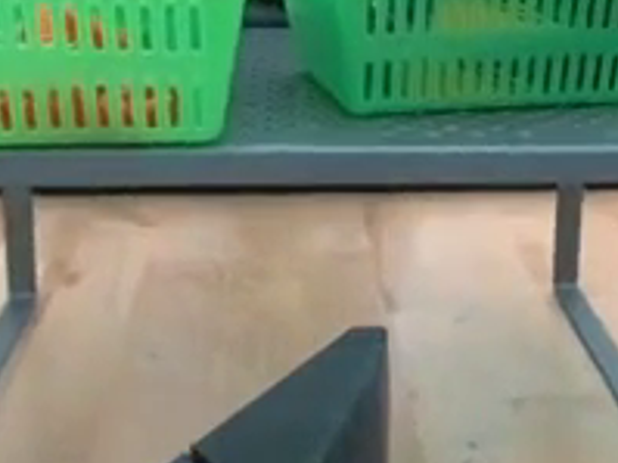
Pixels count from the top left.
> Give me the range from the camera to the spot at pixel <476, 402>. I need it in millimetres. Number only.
470
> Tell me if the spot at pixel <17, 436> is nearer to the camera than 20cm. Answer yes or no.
No.
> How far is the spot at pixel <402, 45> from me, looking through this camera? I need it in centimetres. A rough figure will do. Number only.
36
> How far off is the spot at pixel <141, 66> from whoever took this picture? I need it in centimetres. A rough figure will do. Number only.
31
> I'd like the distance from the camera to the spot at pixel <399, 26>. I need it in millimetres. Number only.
353
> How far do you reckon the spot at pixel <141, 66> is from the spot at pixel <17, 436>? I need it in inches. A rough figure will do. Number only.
8
